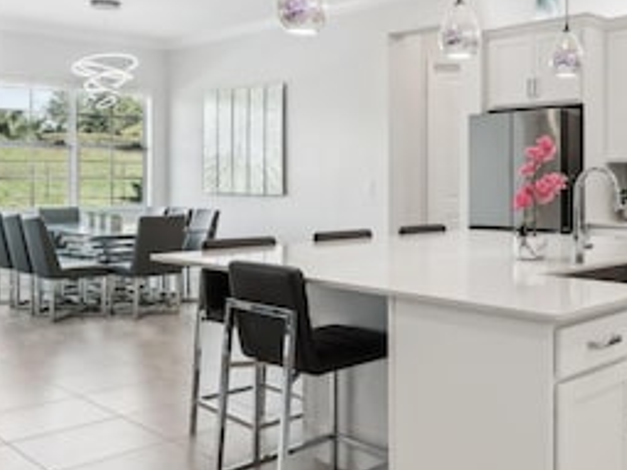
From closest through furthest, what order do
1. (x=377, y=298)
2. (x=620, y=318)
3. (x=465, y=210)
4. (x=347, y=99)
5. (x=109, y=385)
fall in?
(x=620, y=318)
(x=377, y=298)
(x=109, y=385)
(x=465, y=210)
(x=347, y=99)

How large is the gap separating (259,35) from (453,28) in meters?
5.22

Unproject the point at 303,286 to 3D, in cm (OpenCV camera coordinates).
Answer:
(-2, 15, 250)

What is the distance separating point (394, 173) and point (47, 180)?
423cm

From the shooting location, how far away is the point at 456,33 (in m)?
3.46

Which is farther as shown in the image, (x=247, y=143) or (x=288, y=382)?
(x=247, y=143)

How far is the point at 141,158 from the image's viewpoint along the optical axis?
9877mm

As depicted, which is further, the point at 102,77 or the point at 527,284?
the point at 102,77

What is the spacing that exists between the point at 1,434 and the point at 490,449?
106 inches

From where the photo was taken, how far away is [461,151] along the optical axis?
613 centimetres

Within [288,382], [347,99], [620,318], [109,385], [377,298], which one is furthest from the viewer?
[347,99]

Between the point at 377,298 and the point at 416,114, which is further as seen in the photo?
the point at 416,114

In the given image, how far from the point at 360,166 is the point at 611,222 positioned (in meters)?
2.62

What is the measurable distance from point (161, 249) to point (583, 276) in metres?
4.55

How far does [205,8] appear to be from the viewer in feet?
25.4

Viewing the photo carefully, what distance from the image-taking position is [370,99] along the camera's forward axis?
7.06 m

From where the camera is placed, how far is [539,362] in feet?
6.40

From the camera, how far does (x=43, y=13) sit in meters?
8.31

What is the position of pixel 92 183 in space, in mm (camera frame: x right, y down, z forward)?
(-2432, -625, 9472)

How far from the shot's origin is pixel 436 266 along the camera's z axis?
109 inches

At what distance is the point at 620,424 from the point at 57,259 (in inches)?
219

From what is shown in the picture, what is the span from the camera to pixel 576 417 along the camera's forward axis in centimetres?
201

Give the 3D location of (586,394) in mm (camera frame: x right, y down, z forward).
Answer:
(728, 426, 2032)
